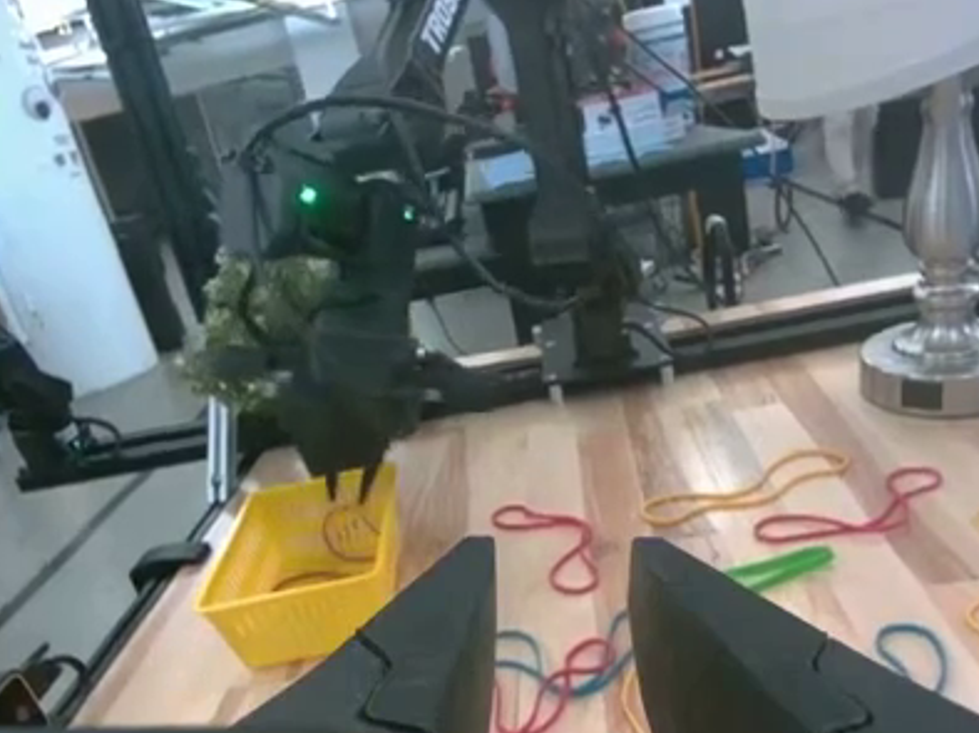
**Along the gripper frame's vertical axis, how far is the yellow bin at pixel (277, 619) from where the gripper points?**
down 8.2 in

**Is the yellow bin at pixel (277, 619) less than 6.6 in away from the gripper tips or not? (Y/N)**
N

